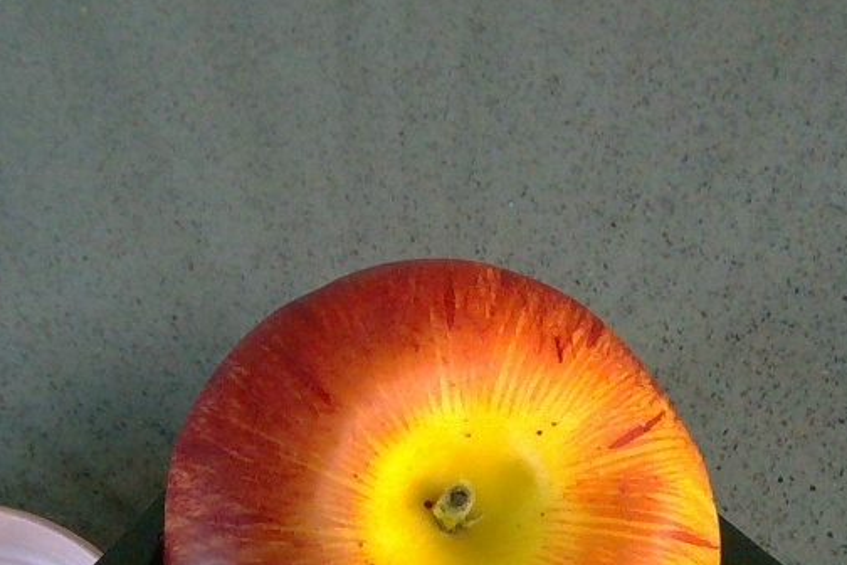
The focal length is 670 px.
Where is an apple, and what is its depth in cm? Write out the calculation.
Pixel: (442, 513)
Opposite edges: (167, 499), (713, 499)
Span in pixels = 713 − 167 = 546 px
True span ≈ 6.2 cm
Distance = focal length × true span ÷ span in pixels = 670 × 6.2 ÷ 546 = 7.6 cm
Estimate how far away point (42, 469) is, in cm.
25.9
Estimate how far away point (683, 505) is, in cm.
7.3
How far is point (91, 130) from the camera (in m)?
0.355
